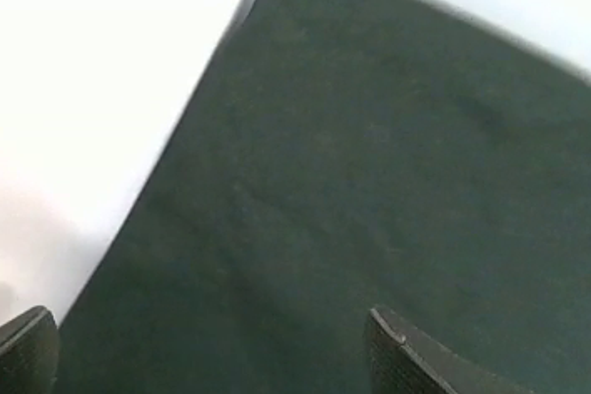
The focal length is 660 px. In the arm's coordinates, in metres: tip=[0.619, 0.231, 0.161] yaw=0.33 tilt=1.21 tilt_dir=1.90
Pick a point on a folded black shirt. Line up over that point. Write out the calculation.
Folded black shirt: at (416, 199)
Spot straight below the gripper: (219, 368)
Offset right in the image ~ 0.079 m
Offset up in the image ~ 0.067 m
Image right, in the arm's axes = (cos(yaw), sin(yaw)) = (cos(0.33), sin(0.33)) = (0.946, 0.324)
Image up, in the arm's axes = (-sin(yaw), cos(yaw)) = (-0.324, 0.946)
Move = offset right * image right + offset up * image up = 0.079 * (0.946, 0.324) + 0.067 * (-0.324, 0.946) = (0.053, 0.089) m
Target = tip + move = (0.619, 0.231) + (0.053, 0.089) = (0.672, 0.320) m
Length of the move = sqrt(0.053**2 + 0.089**2) = 0.104 m
Lined up before the move (within 0.02 m)? 0.104 >= 0.02, so no
